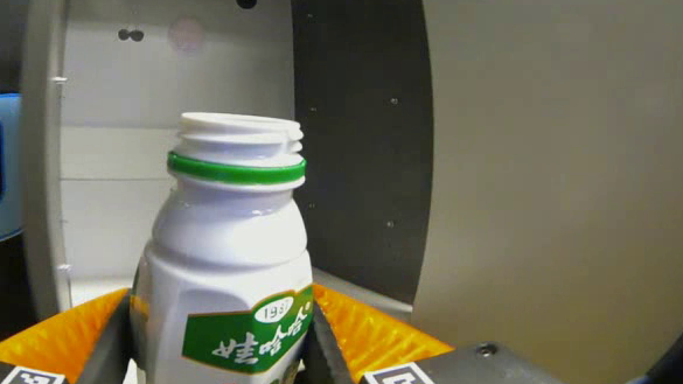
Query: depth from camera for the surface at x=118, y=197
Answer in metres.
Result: 0.430 m.
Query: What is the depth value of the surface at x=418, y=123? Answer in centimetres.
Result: 41.0 cm.
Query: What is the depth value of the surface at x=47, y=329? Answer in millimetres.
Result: 83 mm.
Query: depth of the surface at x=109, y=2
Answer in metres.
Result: 0.360 m.
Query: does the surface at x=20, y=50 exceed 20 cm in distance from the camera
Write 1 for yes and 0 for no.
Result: 1
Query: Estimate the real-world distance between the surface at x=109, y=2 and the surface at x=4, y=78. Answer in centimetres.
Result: 25.2 cm.
